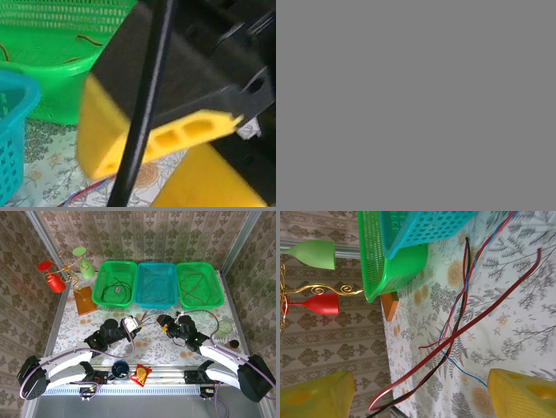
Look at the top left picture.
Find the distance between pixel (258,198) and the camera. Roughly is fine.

Roughly 22 cm from the viewpoint.

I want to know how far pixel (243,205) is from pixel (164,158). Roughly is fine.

I get 21 cm.

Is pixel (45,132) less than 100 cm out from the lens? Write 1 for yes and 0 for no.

1

